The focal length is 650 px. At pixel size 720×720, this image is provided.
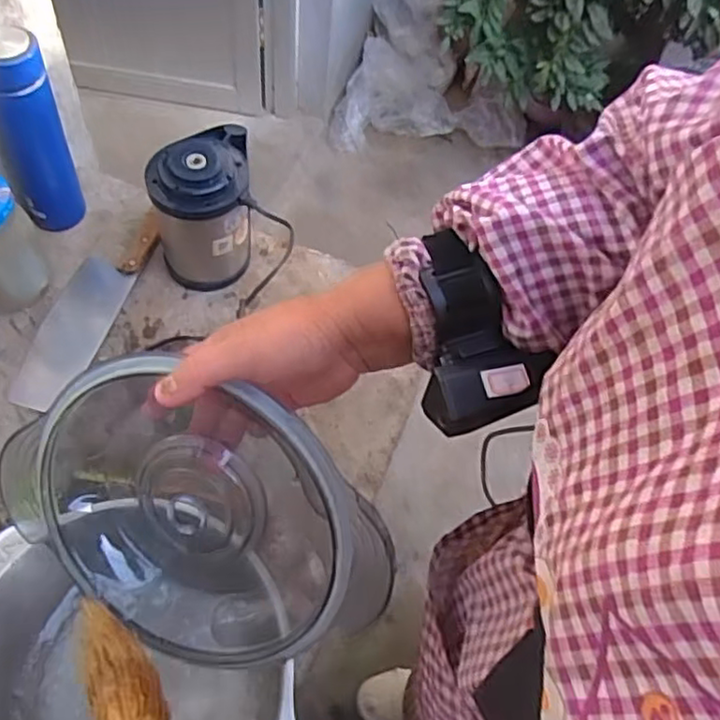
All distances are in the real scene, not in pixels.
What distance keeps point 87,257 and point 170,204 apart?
0.196 m

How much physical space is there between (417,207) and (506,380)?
1.424 meters

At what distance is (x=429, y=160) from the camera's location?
71.10 inches

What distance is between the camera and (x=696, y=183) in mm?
225

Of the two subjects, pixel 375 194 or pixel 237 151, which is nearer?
pixel 237 151

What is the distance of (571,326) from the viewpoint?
0.367 meters

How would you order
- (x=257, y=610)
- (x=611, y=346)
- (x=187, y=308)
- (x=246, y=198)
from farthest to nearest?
(x=187, y=308)
(x=246, y=198)
(x=257, y=610)
(x=611, y=346)

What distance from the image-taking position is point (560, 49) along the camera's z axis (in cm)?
129.1

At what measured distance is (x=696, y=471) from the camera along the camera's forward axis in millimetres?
203

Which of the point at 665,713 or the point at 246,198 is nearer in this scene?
the point at 665,713

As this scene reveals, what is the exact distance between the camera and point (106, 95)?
180.6 centimetres

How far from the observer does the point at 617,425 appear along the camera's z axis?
0.823 ft

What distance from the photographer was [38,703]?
47.6cm

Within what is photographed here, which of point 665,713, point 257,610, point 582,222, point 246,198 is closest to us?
point 665,713

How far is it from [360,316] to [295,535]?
0.328 metres

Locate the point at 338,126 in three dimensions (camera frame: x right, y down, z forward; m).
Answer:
(-0.068, -0.682, 1.868)

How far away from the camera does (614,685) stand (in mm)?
222

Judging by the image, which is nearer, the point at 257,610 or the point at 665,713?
the point at 665,713

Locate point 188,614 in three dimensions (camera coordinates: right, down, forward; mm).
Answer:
(-121, 177, 455)

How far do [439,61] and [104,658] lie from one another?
1.895m

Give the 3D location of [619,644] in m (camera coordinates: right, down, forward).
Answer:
(0.077, 0.086, 0.217)

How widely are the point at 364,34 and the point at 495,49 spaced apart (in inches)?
28.77

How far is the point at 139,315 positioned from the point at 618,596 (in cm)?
60.7
